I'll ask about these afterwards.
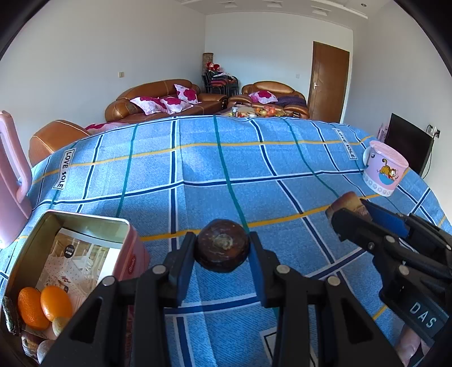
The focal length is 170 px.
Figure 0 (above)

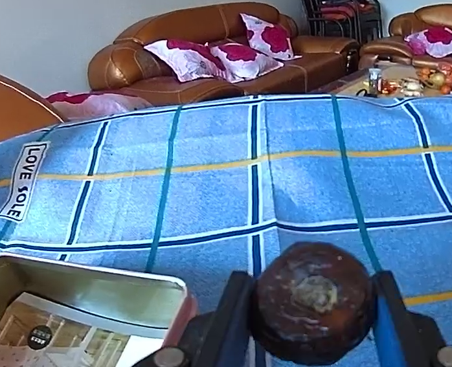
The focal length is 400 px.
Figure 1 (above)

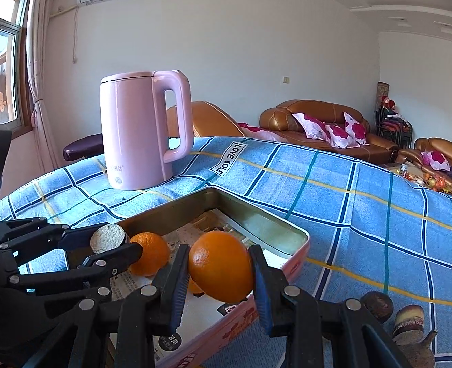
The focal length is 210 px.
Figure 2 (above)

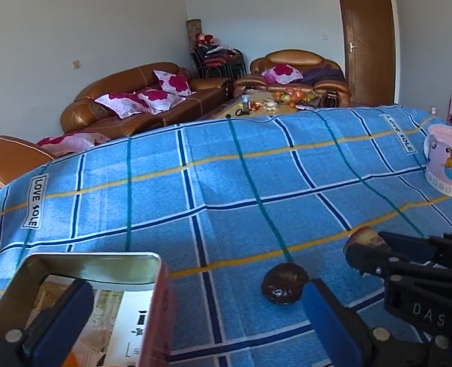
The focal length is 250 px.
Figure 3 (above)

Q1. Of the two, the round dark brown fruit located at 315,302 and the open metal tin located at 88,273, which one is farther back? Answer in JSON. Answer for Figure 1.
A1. {"estimate": "open metal tin"}

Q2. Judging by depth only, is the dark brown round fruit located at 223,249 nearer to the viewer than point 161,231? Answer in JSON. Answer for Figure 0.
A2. {"estimate": true}

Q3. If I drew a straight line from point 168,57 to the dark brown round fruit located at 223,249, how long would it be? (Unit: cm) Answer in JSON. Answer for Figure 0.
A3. {"estimate_cm": 359.1}

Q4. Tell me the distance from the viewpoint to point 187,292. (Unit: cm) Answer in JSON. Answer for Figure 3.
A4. {"estimate_cm": 19.6}

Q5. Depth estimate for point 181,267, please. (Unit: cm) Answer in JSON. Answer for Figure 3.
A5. {"estimate_cm": 22.0}

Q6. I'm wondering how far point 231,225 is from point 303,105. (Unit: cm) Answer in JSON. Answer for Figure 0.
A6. {"estimate_cm": 358.4}

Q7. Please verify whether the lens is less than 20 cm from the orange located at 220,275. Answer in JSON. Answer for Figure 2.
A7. {"estimate": true}

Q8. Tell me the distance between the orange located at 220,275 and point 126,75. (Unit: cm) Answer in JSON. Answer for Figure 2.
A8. {"estimate_cm": 33.6}

